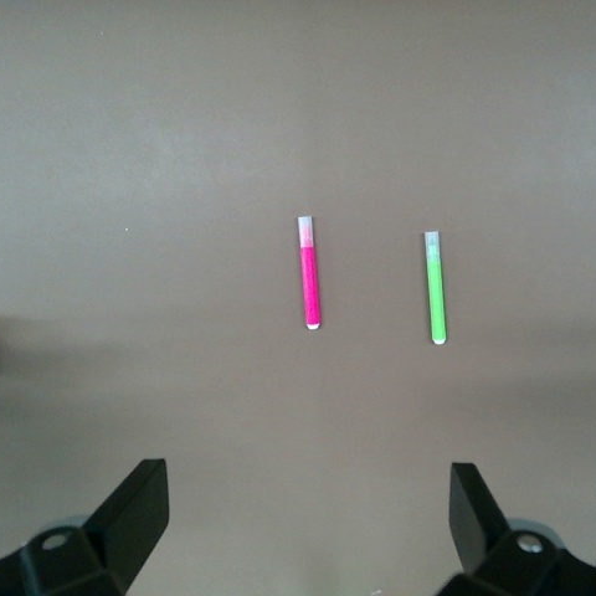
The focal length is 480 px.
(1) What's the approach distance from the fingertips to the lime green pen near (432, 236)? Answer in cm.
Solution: About 40.5 cm.
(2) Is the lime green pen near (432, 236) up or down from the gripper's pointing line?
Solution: Shift up.
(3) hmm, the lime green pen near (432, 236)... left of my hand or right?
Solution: Right, I think.
